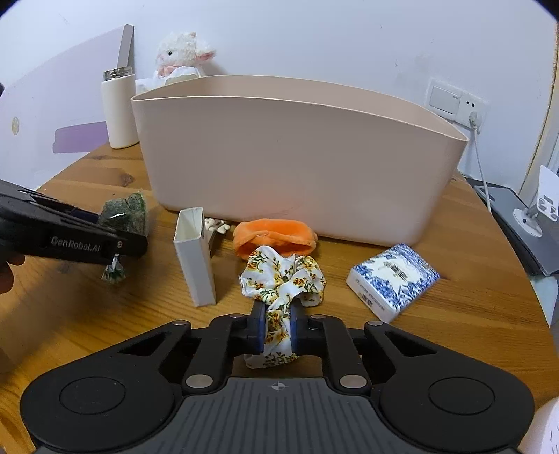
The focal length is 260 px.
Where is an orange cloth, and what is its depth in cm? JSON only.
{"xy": [276, 234], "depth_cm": 18.7}
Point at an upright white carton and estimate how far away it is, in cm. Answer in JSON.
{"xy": [196, 258], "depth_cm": 13.9}
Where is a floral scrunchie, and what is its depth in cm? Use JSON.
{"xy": [280, 276], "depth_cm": 14.5}
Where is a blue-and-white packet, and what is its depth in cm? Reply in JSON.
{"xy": [393, 279], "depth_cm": 16.9}
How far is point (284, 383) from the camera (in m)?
0.058
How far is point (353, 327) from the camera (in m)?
0.165
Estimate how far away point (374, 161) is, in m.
0.162
